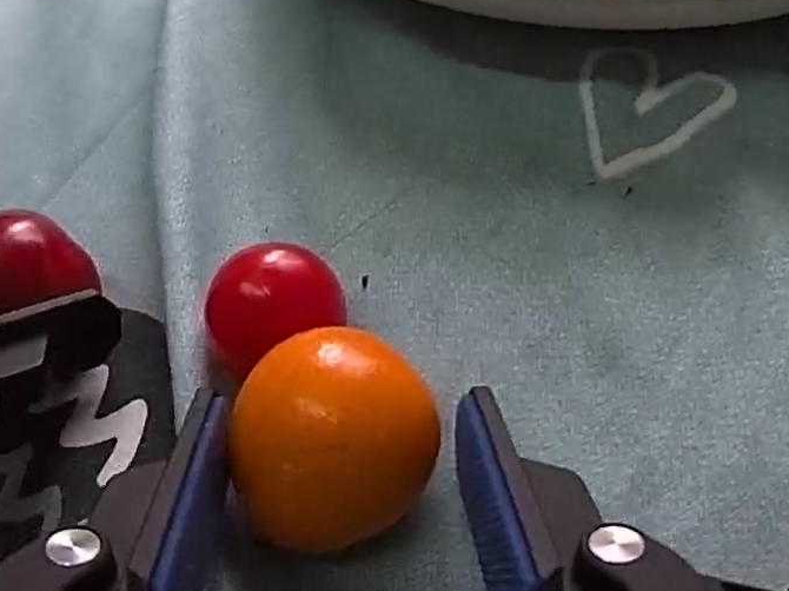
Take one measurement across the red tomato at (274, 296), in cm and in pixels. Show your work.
Actual size ≈ 2.8 cm
Endpoints: (207, 334), (330, 266)
Size in pixels = √((330 - 207)² + (334 - 266)²) = 141 px
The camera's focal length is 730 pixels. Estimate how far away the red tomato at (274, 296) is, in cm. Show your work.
Depth = focal length × actual size / size in pixels = 730 × 2.8 / 141 = 14.5 cm
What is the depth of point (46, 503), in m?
0.143
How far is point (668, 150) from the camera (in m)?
0.160
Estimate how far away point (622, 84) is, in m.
0.178
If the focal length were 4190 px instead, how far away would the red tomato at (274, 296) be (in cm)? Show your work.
Depth = focal length × actual size / size in pixels = 4190 × 2.8 / 141 = 83.2 cm
